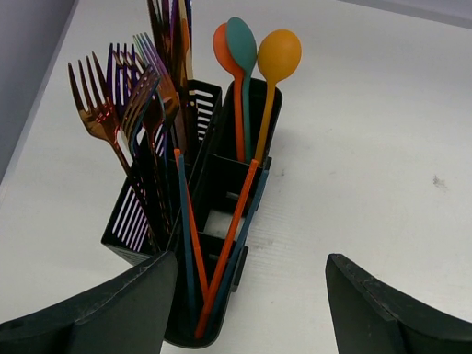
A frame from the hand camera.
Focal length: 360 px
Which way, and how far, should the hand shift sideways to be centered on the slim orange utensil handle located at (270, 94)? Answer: It comes to 0.011 m to the right.
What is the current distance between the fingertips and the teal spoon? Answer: The gap is 0.229 m.
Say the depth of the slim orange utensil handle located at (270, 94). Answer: The slim orange utensil handle located at (270, 94) sits about 0.325 m away.
